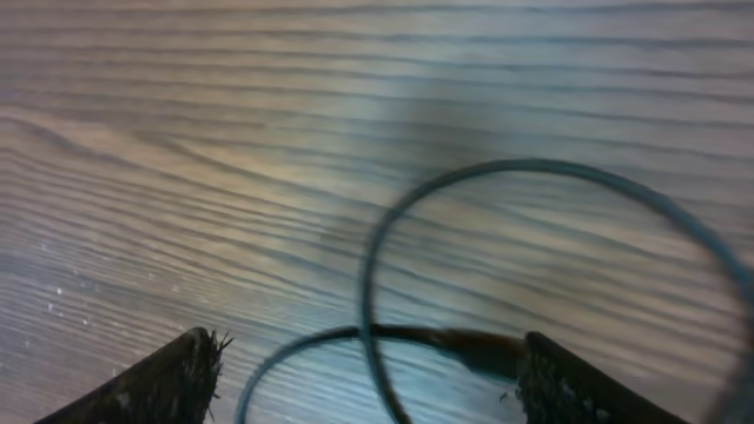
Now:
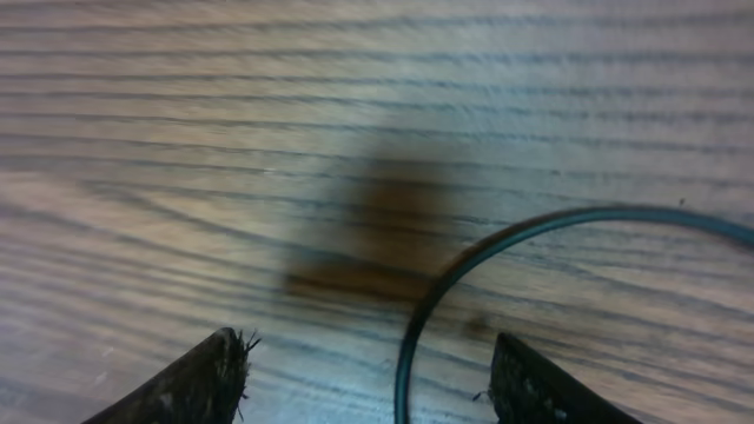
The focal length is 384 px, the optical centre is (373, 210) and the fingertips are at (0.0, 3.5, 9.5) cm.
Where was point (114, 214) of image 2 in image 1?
[157, 157]
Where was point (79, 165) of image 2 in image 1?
[132, 119]
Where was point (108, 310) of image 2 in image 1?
[155, 228]
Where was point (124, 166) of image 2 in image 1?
[163, 120]
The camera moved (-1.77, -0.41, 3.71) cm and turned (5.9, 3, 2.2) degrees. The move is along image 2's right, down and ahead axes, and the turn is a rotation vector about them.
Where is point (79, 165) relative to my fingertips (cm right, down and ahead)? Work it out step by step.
In image 1: (132, 119)
Lens distortion: small
With the camera's turn undone = (132, 119) rotated by (-5.9, -3, -2.2) degrees = (105, 167)
Parallax in x = 105 - 79 = 26 px
Pixels from centre = 105 - 373 = -268 px
Depth = (focal length × move right - pixels from centre × move ahead) / parallax = (384 × (-1.77) - (-268) × 3.71) / 26 = (-679.68 - (-994.28)) / 26 = 314.6 / 26 = 12.1 cm
Right of the camera = (x - centre x) × depth / focal length = (79 - 373) × 12.1 / 384 = -9.3 cm
Down from the camera = (y - centre y) × depth / focal length = (165 - 210) × 12.1 / 384 = -1.4 cm
From the fingertips = (right, down, depth) - fingertips = (-9.3, -1.4, 12.1) - (0.0, 3.5, 9.5) = (-9.3, -4.9, 2.6) cm
Between the fingers? no
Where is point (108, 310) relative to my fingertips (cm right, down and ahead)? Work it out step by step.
In image 1: (155, 228)
Lens distortion: small
With the camera's turn undone = (155, 228) rotated by (-5.9, -3, -2.2) degrees = (126, 278)
Parallax in y = 278 - 310 = -32 px
Pixels from centre = 278 - 210 = 68 px
Depth = (focal length × move down - pixels from centre × move ahead) / parallax = (384 × (-0.41) - 68 × 3.71) / (-32) = (-157.44 - 252.28) / (-32) = -409.72 / (-32) = 12.8 cm
Right of the camera = (x - centre x) × depth / focal length = (108 - 373) × 12.8 / 384 = -8.8 cm
Down from the camera = (y - centre y) × depth / focal length = (310 - 210) × 12.8 / 384 = 3.3 cm
From the fingertips = (right, down, depth) - fingertips = (-8.8, 3.3, 12.8) - (0.0, 3.5, 9.5) = (-8.8, -0.2, 3.3) cm
Between the fingers? no
